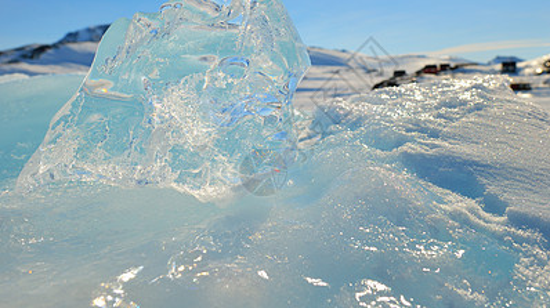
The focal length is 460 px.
Estimate, in the real 3D scene, the distance from the spot at pixel (130, 177) to the clear ice chunk @ (187, 94).
Answer: 17.2 centimetres
I want to know how far the clear ice chunk is from the camera.
Answer: 80.5 centimetres
Let me know whether the spot at pixel (313, 243) is farther from the camera than 40 centimetres. Answer yes or no.
Answer: yes
How far does the camera sit from the spot at pixel (143, 86)?
Answer: 80.9 centimetres
How far does the spot at pixel (61, 129) lie from the point of view of this shot?
Answer: 80.4 centimetres
Need depth of the spot at pixel (130, 177) from the camera.
Answer: 79.4 centimetres
